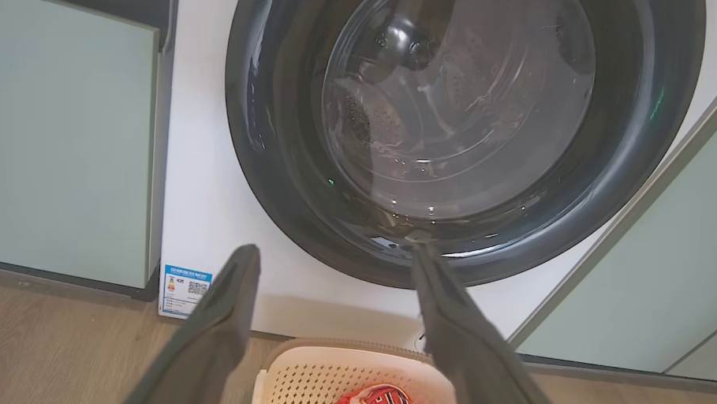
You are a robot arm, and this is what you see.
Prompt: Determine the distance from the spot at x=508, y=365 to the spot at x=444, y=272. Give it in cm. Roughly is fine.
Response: About 3 centimetres apart.

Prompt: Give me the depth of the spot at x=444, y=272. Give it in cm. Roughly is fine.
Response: 10 centimetres, roughly.

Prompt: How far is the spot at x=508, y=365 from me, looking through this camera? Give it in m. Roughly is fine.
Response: The depth is 0.07 metres.

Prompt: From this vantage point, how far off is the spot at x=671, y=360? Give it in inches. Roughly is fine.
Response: Depth: 33 inches.

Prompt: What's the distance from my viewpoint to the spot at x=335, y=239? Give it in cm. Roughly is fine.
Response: 51 centimetres.

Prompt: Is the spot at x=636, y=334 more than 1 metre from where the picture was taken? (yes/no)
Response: No.

